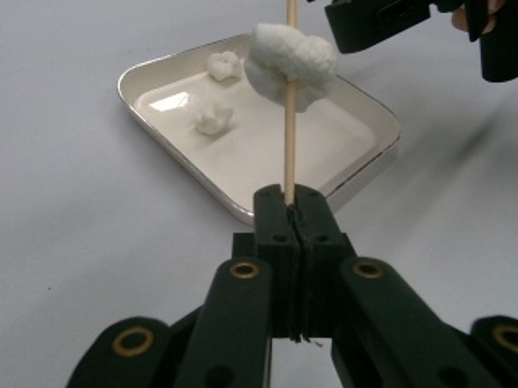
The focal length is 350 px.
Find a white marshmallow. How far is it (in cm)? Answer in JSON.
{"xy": [290, 55], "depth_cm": 10.4}
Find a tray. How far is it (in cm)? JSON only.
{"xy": [348, 126], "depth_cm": 25.7}
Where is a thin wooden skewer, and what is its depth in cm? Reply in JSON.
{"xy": [290, 88], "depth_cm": 11.6}
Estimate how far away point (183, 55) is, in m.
0.25
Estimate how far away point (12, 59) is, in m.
0.24
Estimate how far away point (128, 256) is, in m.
0.16
